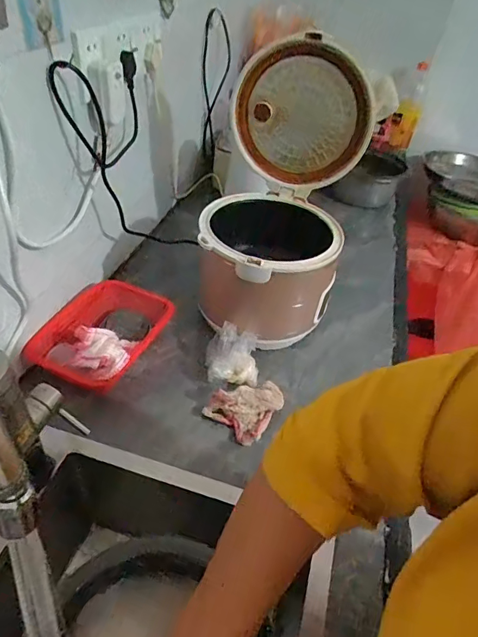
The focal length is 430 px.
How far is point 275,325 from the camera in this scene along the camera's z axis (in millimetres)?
859

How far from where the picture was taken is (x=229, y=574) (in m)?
0.337

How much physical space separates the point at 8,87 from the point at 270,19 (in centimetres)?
95.2

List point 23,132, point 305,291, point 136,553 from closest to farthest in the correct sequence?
point 136,553, point 23,132, point 305,291

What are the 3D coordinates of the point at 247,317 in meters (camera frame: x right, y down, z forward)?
(0.018, -0.002, 0.852)

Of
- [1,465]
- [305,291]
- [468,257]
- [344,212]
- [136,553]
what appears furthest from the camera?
[468,257]

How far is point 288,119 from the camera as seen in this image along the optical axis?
67.3 cm

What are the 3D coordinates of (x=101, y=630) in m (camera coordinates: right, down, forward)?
(-0.127, 0.287, 0.400)

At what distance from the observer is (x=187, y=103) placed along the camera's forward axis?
1067 millimetres

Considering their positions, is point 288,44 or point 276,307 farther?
point 276,307

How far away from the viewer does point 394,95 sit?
1.044 meters

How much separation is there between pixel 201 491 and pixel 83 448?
16.5 centimetres

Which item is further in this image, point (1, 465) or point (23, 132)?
point (23, 132)

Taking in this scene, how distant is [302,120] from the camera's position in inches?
26.06

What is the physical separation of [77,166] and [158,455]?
16.71 inches

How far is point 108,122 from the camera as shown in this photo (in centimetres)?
63.0

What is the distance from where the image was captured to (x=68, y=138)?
582mm

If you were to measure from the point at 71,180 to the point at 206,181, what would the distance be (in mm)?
501

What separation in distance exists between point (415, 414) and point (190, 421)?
384 millimetres

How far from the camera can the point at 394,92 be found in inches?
40.40

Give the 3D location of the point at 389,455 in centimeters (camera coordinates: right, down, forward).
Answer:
(10.7, 9.8, 30.9)

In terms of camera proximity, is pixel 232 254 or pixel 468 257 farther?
pixel 468 257

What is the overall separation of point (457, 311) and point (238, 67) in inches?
37.76
